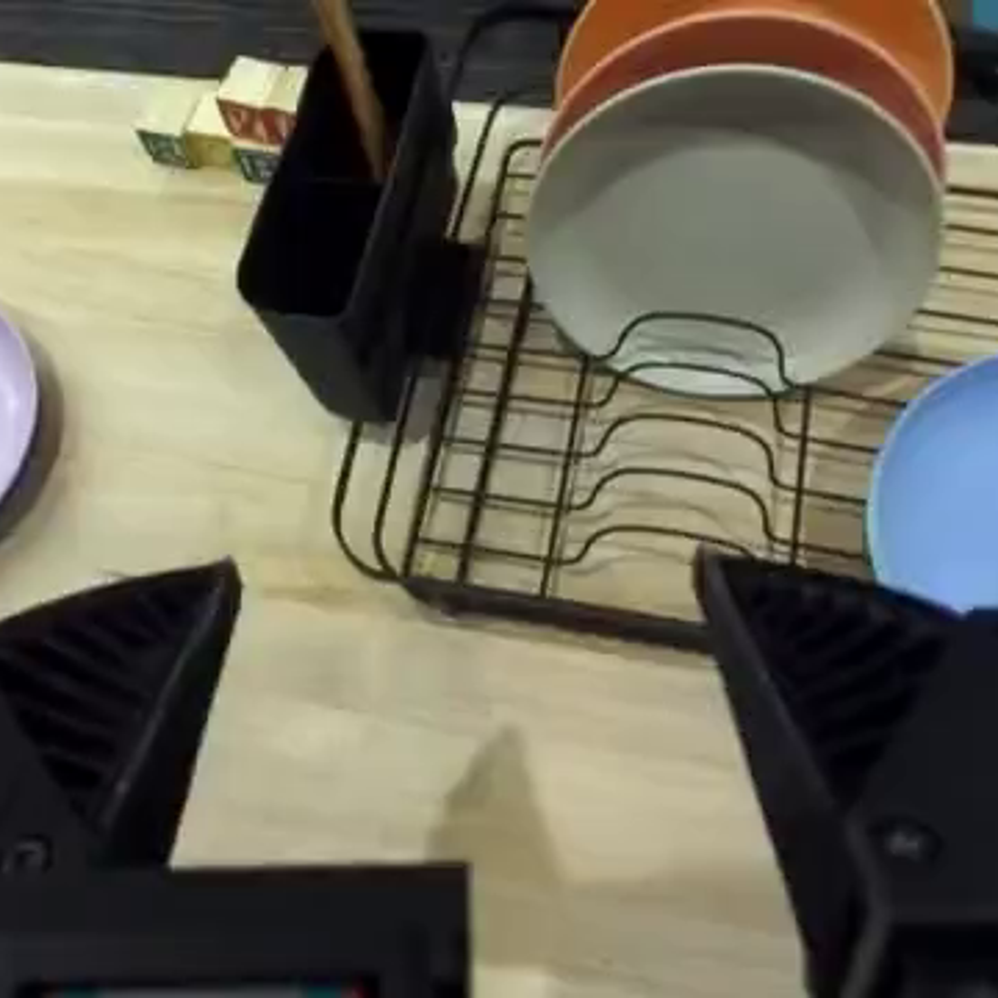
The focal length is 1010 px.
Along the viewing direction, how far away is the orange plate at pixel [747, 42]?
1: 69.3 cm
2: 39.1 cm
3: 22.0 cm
2: 39.1 cm
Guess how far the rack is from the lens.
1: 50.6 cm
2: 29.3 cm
1: 50.6 cm
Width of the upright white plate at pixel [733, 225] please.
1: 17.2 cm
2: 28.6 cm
1: 17.2 cm
